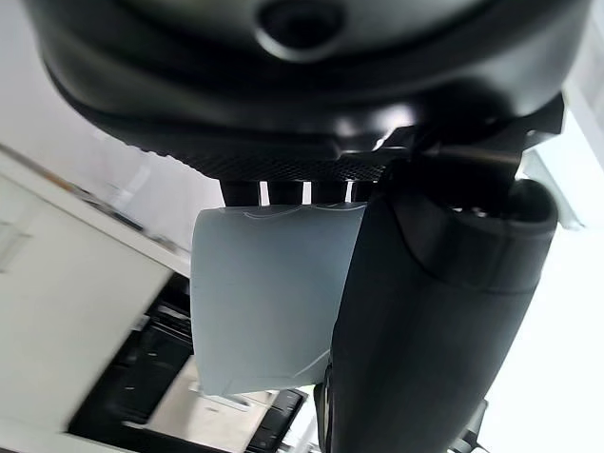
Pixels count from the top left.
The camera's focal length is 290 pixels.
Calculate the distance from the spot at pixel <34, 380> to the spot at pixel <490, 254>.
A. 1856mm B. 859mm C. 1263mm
C
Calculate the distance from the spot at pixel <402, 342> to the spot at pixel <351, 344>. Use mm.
20mm
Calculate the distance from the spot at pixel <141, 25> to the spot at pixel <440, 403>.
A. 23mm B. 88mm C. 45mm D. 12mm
B
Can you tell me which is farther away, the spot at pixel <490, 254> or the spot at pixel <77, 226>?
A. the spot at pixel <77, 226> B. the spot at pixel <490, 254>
A
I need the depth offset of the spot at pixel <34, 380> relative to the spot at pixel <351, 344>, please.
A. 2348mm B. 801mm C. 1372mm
B
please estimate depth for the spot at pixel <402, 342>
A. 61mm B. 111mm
A
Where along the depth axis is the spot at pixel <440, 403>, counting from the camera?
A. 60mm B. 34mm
A
